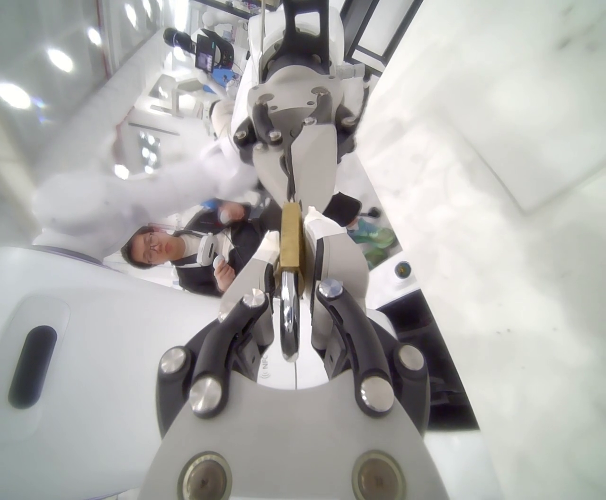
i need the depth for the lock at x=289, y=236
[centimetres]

10.5 cm

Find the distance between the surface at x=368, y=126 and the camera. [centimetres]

44.3 cm

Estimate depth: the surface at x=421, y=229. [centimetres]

30.5 cm

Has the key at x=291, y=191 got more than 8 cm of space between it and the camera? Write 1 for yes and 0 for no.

1

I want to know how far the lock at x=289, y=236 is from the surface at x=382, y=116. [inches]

15.8 in

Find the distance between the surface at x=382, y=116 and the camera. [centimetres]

40.3 cm

